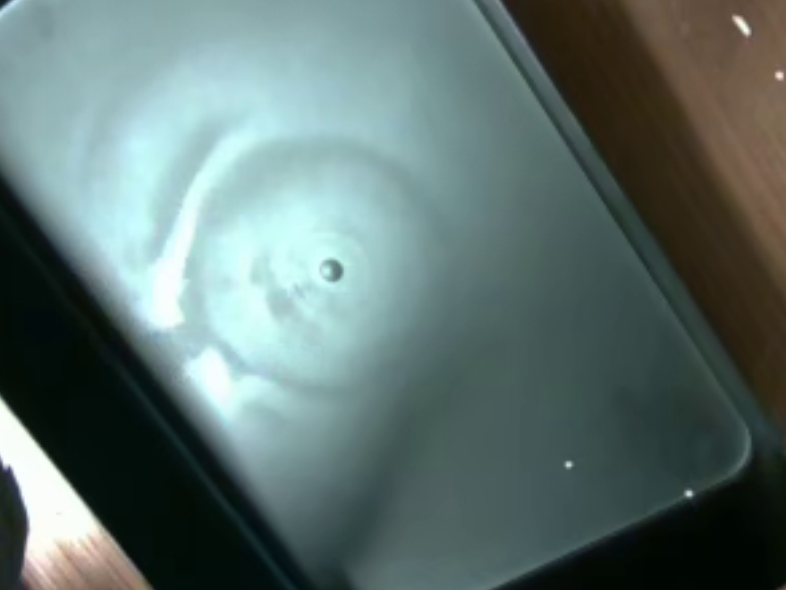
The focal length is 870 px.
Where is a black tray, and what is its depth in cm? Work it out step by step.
Location: (199, 143)
Edges: (40, 443), (564, 107)
Apparent span = √((564 - 40)² + (443 - 107)²) = 622 px
True span ≈ 18.6 cm
Depth = focal length · true span / apparent span = 870 · 18.6 / 622 = 26.0 cm
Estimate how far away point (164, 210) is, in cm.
27.8
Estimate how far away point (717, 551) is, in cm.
26.2
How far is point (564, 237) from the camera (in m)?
0.261
